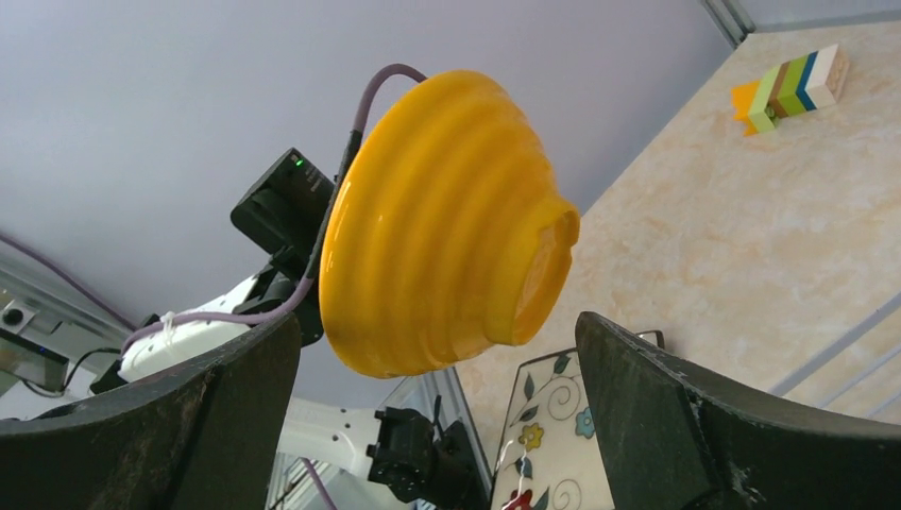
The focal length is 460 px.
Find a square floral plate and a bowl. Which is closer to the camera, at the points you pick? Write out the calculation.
Square floral plate: pixel (558, 425), depth ≈ 52.5 cm
Bowl: pixel (436, 223), depth ≈ 13.4 cm
Compare the depths: 13.4 < 52.5
Closer: bowl
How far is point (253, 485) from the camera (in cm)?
11.1
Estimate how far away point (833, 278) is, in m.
0.399
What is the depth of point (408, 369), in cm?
15.6
